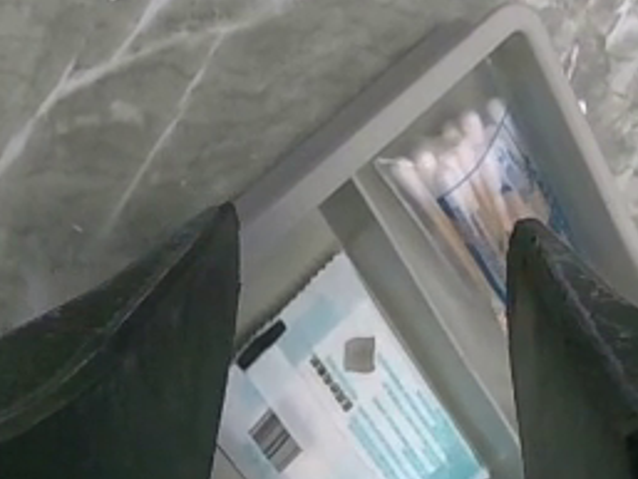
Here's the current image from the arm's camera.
Point [112, 313] and point [440, 68]: how much farther off is the second one?
=> 14.6 centimeters
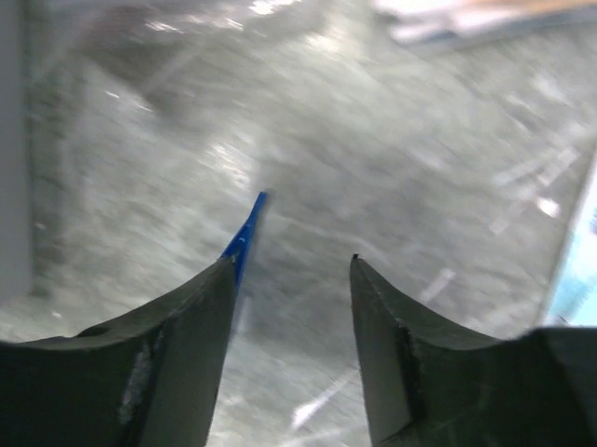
Point [400, 126] and point [77, 259]: how much farther off is the second one?
=> 2.8 centimeters
